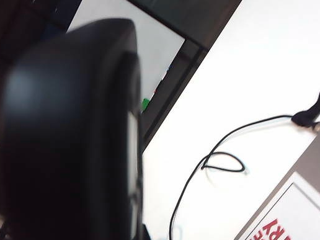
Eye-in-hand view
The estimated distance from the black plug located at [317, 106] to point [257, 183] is 106 millimeters.
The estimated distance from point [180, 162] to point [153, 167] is 144 millimeters.
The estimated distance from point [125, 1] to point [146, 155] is 1786 millimeters.
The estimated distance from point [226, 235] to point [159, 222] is 201 millimeters.
